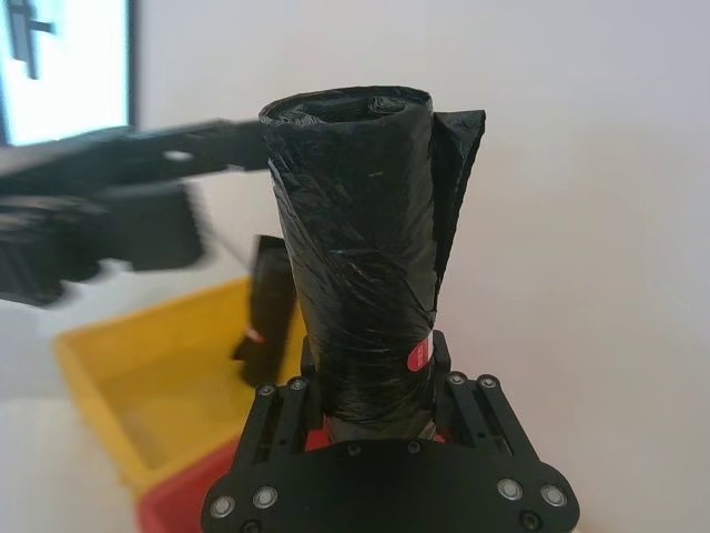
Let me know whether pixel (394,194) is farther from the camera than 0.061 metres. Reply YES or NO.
YES.
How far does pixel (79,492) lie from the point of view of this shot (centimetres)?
It's 34.6 centimetres away.
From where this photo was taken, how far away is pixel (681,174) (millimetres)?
I'd say 266 millimetres.
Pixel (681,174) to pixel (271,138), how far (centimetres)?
27.7 centimetres or so.
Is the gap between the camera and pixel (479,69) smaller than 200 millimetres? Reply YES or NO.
NO.
